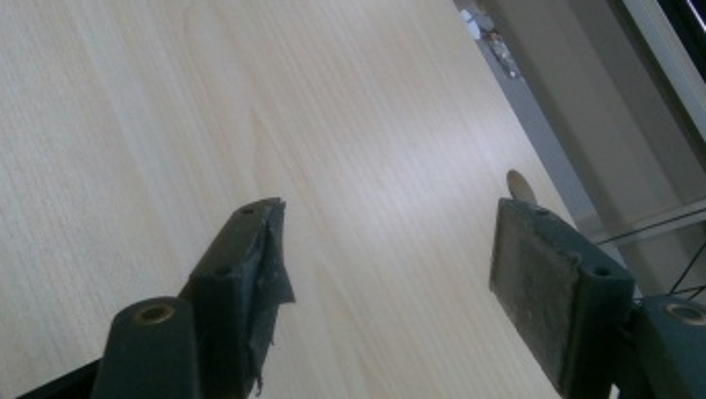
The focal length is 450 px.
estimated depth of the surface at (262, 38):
10.3 inches
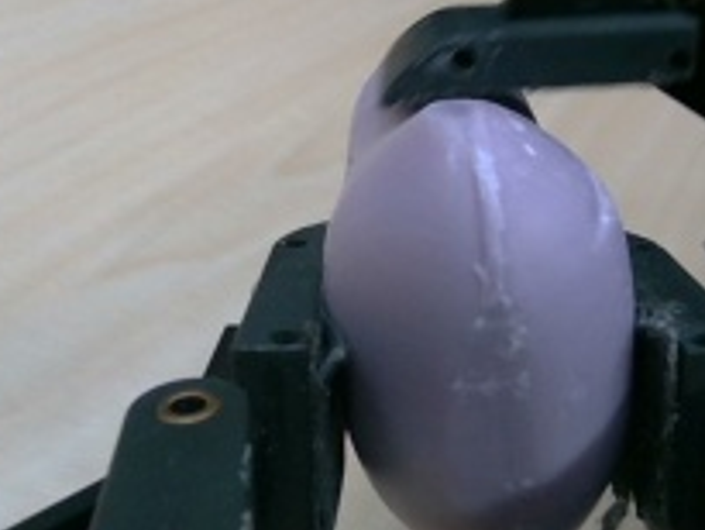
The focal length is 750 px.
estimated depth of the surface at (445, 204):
2.9 inches
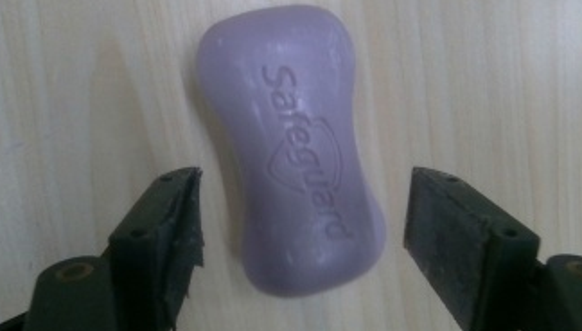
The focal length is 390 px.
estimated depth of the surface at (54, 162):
5.2 inches
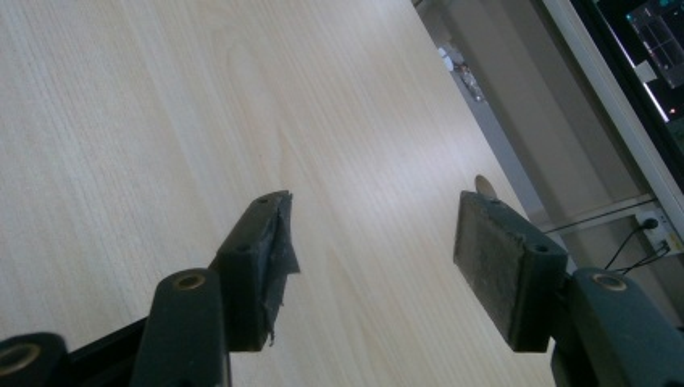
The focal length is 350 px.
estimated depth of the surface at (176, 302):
2.4 inches
